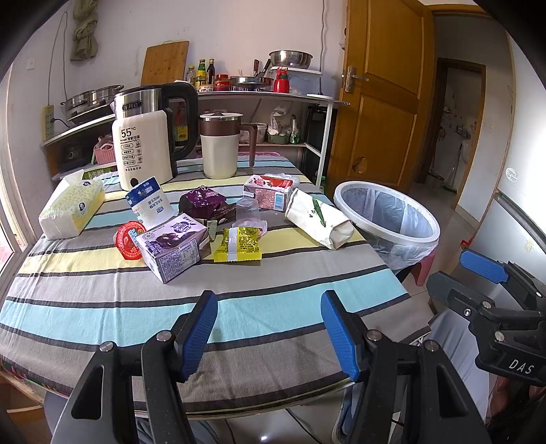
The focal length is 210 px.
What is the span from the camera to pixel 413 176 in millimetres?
1405

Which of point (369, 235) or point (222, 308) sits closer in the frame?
point (222, 308)

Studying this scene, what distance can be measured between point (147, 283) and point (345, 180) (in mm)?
1404

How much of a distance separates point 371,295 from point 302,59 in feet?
4.367

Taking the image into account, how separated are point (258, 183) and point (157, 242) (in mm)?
191

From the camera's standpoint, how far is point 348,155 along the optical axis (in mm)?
1244

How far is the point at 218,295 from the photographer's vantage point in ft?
0.640

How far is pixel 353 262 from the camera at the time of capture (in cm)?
24.7

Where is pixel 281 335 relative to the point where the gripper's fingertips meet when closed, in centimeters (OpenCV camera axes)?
(0.9, 4.7, 3.5)

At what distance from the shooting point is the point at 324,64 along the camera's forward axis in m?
1.097

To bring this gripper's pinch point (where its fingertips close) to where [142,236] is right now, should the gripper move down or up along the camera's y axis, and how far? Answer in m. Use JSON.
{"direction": "up", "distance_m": 0.037}

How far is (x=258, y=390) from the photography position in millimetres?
124

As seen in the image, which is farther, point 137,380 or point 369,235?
point 369,235

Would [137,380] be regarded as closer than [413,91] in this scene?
Yes

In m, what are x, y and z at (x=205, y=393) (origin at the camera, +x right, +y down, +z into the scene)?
(-0.047, 0.113, 0.117)

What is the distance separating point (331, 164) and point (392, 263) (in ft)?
3.682

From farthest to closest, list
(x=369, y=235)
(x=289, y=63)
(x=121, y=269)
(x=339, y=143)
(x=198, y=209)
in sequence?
(x=339, y=143) > (x=289, y=63) > (x=369, y=235) > (x=198, y=209) > (x=121, y=269)

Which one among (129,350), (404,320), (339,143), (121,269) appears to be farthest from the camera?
(339,143)

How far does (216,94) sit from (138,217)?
0.873 meters

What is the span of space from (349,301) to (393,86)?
1493mm

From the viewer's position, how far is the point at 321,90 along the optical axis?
122.2 centimetres

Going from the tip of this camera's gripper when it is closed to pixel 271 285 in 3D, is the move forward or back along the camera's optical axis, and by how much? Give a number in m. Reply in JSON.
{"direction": "forward", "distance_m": 0.081}

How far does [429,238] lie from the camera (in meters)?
0.293

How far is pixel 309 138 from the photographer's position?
130.0 centimetres

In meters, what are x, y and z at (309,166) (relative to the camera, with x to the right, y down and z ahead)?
(0.267, -0.500, 1.386)

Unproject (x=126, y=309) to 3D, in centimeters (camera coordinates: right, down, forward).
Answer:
(-14.4, 7.0, 16.4)

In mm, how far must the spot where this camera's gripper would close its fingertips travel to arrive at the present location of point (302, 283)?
92
